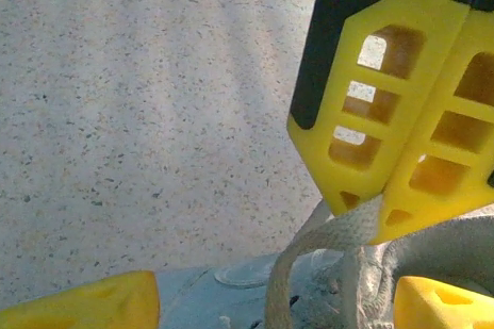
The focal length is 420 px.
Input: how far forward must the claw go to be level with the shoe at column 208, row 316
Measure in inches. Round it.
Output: Around 1 inch
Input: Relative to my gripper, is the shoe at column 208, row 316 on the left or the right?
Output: Left
